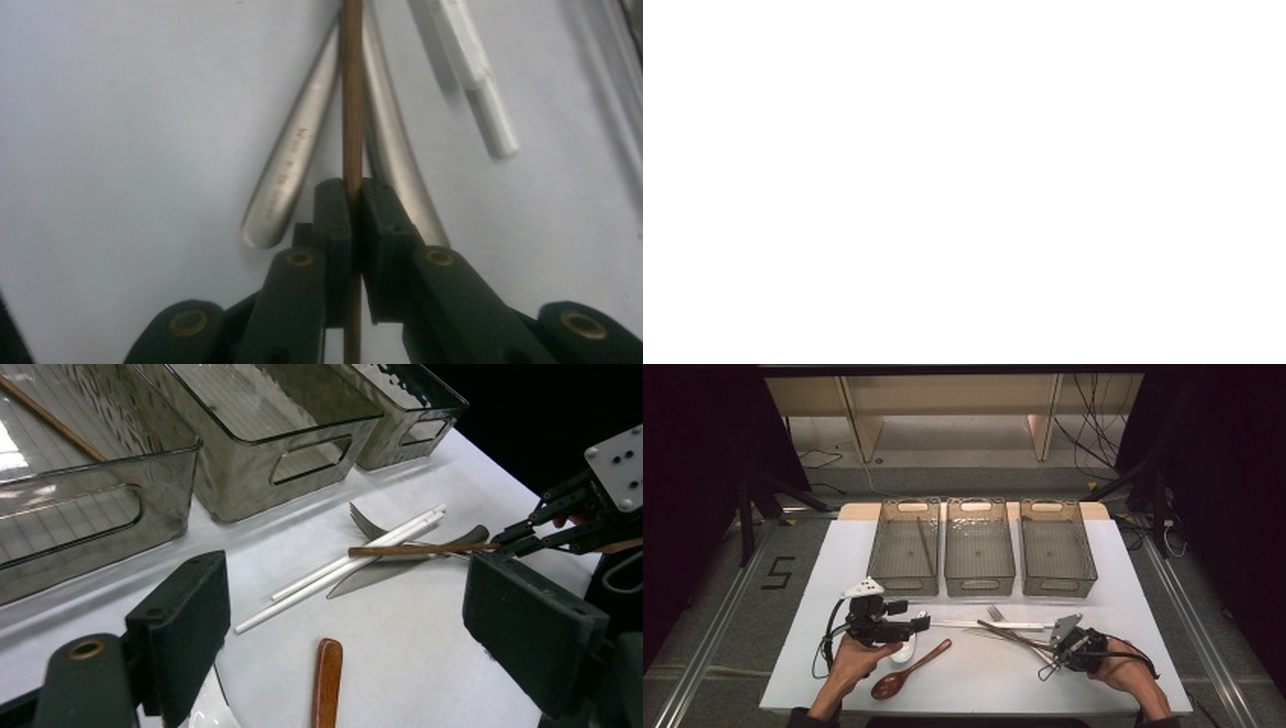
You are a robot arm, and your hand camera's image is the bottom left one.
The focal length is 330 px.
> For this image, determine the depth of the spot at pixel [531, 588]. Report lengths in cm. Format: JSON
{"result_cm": 7.5}
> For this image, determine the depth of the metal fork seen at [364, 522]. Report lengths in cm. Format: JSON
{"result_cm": 29.0}
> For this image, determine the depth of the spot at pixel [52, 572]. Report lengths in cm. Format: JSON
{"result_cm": 16.4}
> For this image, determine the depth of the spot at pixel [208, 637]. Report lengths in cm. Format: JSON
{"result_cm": 8.3}
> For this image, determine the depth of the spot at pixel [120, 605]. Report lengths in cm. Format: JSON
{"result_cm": 18.1}
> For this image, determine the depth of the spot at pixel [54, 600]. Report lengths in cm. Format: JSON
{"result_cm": 17.1}
